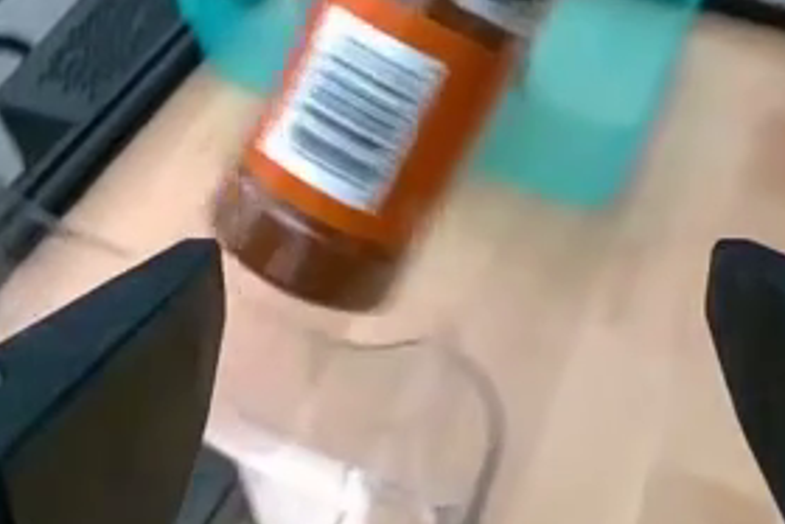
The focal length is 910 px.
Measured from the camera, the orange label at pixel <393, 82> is 170 mm away.
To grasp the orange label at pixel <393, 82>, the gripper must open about 38 mm.
